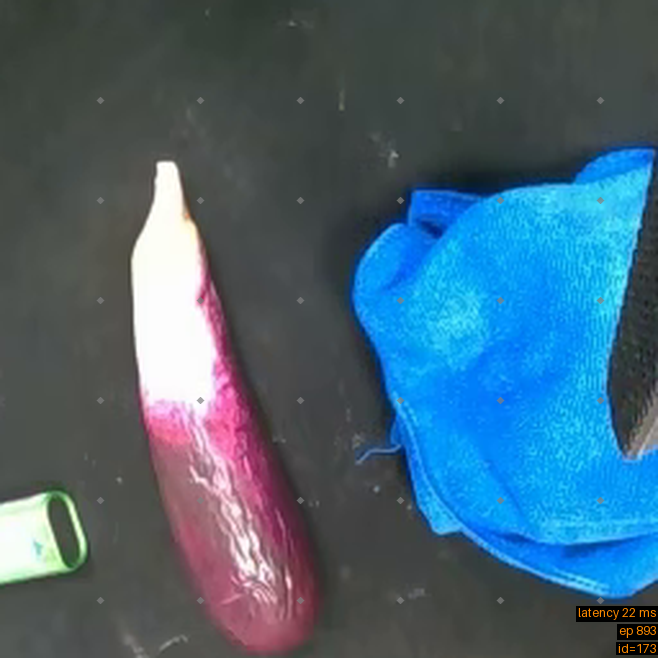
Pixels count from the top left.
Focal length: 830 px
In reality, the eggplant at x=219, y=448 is 4 centimetres wide.
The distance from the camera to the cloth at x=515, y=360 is 25 centimetres.
